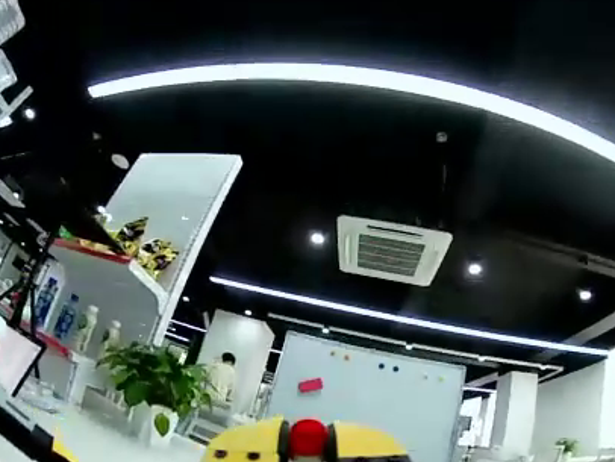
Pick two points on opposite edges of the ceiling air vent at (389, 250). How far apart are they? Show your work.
Actual size ≈ 93.0 cm
Edge pixels: (339, 242), (442, 260)
Apparent size = √((442 − 339)² + (260 − 242)²) = 105 px
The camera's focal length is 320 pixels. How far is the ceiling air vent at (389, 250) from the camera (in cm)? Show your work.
Depth = focal length × actual size ÷ apparent size = 320 × 93.0 ÷ 105 = 283.4 cm
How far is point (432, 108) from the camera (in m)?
2.10
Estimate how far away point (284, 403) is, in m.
1.35
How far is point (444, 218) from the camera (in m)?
3.00
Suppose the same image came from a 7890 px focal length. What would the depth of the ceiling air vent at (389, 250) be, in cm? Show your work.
Depth = focal length × actual size ÷ apparent size = 7890 × 93.0 ÷ 105 = 6988.3 cm
